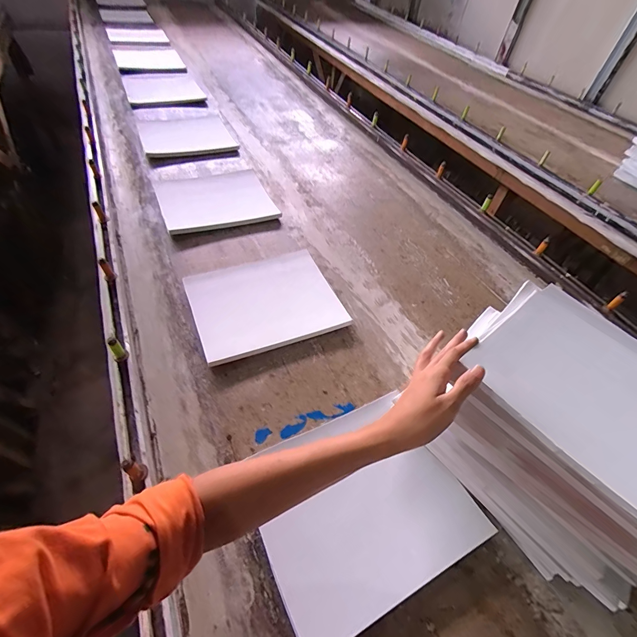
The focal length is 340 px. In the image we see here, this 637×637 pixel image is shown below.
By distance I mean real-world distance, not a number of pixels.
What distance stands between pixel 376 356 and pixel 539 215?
4.613 feet

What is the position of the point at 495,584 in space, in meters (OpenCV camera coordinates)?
(0.214, 0.322, 0.414)

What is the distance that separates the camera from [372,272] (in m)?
0.76

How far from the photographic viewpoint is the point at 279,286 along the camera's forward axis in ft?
2.25

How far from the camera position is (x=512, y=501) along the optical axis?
412 mm

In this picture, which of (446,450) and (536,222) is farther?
(536,222)

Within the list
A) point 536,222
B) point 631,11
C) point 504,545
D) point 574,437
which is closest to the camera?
point 574,437

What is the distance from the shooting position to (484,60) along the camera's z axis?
80.88 inches

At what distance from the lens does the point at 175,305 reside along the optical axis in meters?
0.65

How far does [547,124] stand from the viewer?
60.39 inches

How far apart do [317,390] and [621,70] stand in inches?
96.32

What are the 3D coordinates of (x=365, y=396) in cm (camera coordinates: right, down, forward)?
(7.9, 13.0, 57.2)

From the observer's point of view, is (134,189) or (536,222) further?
(536,222)

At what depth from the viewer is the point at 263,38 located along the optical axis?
6.099ft

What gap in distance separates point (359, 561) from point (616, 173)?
1.47 meters

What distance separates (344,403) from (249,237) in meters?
0.46

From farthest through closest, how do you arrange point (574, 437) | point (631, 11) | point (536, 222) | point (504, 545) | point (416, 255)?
point (631, 11) > point (536, 222) > point (416, 255) > point (504, 545) > point (574, 437)

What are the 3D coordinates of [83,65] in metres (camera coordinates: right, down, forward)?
(-0.983, -1.060, 1.432)

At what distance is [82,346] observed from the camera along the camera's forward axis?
1649 mm

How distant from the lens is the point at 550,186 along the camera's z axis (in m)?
1.09

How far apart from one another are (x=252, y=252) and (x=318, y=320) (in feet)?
0.85

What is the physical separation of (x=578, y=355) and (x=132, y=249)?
809 millimetres

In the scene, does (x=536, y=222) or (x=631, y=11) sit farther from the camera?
(x=631, y=11)
